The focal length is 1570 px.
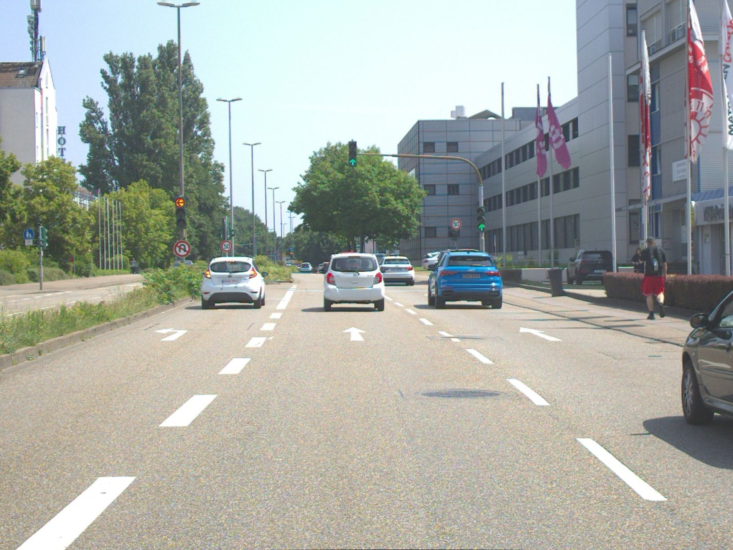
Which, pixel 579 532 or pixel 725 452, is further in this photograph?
pixel 725 452

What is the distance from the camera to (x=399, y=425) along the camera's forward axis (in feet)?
46.0

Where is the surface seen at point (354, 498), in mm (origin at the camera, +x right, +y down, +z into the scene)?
(-73, 1383, 9776)

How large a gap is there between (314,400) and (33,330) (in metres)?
8.10

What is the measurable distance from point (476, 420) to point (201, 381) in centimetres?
504

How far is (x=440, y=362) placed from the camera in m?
22.1

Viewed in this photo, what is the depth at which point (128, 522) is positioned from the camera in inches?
353

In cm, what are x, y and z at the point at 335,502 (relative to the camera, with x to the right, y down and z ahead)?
(-19, 139, 964)

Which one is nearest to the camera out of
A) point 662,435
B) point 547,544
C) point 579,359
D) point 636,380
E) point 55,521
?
point 547,544

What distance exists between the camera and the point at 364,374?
19685 millimetres

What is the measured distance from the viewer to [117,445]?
492 inches

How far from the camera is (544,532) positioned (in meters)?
8.76

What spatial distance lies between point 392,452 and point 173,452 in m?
1.68

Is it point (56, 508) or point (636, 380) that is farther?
point (636, 380)

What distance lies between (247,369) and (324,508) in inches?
434

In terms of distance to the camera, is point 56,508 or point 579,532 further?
point 56,508

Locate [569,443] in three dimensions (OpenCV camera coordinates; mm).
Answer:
(1645, 1358, 12681)

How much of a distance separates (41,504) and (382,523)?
2.16 m

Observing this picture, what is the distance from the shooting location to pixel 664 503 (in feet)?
32.1

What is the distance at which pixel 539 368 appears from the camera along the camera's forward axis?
68.2ft

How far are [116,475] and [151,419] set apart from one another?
3.48 metres

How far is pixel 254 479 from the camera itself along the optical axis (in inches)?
421

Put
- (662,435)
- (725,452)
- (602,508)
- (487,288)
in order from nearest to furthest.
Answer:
1. (602,508)
2. (725,452)
3. (662,435)
4. (487,288)
